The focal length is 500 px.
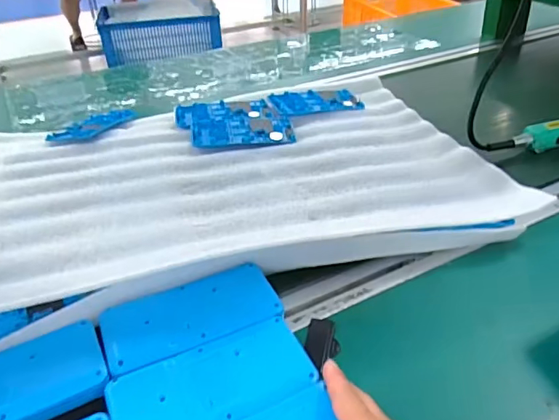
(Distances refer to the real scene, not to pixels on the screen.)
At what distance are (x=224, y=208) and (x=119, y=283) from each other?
14.6cm

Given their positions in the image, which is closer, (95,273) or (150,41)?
(95,273)

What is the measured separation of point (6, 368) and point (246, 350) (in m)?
0.174

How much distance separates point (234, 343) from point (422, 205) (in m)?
0.244

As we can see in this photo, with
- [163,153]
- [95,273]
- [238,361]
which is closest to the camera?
[238,361]

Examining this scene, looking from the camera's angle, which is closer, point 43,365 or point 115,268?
point 43,365

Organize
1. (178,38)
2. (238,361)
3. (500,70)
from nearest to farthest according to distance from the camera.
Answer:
1. (238,361)
2. (500,70)
3. (178,38)

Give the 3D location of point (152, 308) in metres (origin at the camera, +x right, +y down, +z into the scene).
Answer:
(-0.103, 0.079, 0.405)

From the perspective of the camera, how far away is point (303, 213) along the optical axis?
490 millimetres

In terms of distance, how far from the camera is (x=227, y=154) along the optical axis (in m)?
0.617

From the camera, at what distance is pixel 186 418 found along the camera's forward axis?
32.5cm

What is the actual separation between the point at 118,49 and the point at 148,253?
2.398 m

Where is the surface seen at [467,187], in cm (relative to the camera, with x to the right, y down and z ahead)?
(20.3, -2.5, 53.1)

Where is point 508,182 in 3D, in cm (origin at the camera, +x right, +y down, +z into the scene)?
(24.7, -2.9, 53.1)

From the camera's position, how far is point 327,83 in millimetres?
798

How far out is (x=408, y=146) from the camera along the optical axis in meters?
0.625

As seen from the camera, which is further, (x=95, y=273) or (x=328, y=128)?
(x=328, y=128)

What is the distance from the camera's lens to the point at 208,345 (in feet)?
1.223

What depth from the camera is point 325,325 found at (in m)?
0.420

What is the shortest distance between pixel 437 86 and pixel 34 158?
80.0 centimetres

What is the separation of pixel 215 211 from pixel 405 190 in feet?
0.665

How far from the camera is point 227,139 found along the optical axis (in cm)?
63.8

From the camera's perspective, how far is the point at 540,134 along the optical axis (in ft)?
2.103
